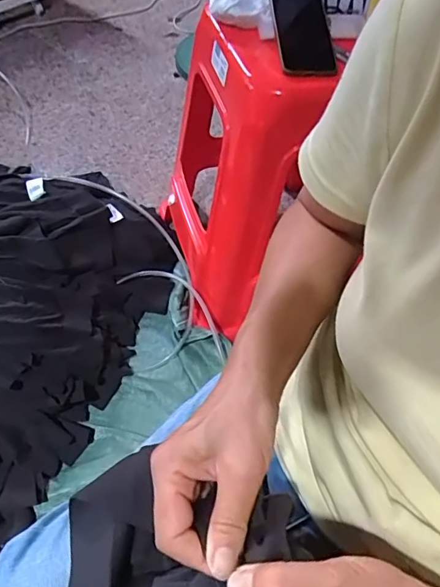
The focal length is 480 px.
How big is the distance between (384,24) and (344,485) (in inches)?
11.23

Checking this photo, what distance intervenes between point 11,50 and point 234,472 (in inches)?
66.24

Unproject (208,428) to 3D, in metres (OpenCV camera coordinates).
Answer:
(-0.008, 0.082, 0.286)

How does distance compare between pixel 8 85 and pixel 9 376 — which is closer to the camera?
pixel 9 376

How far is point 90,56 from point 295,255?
1.426 m

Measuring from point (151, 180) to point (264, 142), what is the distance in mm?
592

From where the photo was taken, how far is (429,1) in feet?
0.709

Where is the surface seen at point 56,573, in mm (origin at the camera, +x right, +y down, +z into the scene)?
(-129, 219, 362)

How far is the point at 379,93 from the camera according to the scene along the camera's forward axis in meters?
0.256

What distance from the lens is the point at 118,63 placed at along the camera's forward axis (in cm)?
151.0

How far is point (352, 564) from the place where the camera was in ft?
0.833

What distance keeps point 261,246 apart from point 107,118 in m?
0.778

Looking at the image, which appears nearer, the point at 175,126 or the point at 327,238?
the point at 327,238

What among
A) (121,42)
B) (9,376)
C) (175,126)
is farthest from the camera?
(121,42)

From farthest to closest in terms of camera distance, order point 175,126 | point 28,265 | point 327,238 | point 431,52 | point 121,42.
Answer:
point 121,42, point 175,126, point 28,265, point 327,238, point 431,52

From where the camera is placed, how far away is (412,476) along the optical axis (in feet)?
1.069

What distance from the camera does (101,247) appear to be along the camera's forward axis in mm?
920

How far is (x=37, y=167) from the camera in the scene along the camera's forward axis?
118.2 centimetres

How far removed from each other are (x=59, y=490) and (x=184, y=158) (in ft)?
2.255

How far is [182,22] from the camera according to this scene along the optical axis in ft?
5.683

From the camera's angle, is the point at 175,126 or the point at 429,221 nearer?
the point at 429,221

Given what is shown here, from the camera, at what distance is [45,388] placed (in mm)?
752

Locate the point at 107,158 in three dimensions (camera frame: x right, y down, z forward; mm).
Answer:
(-301, -355, 1252)
